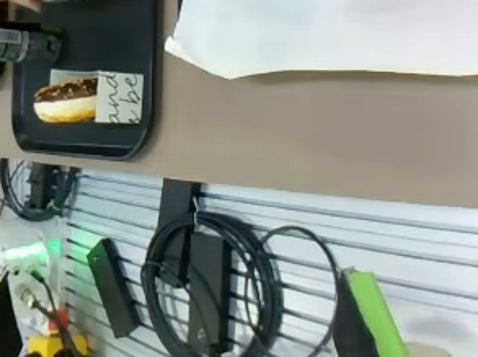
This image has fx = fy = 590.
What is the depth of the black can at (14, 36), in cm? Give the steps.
Actual span ~ 4.9 cm
Edge pixels: (12, 62), (16, 23)
Span in the image = sqrt((16 - 12)**2 + (62 - 23)**2) = 39 px
Depth = focal length * actual span / span in the image = 590 * 4.9 / 39 = 74.1 cm
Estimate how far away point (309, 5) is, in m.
0.44
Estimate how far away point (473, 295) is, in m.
0.47
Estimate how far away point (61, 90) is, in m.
0.62
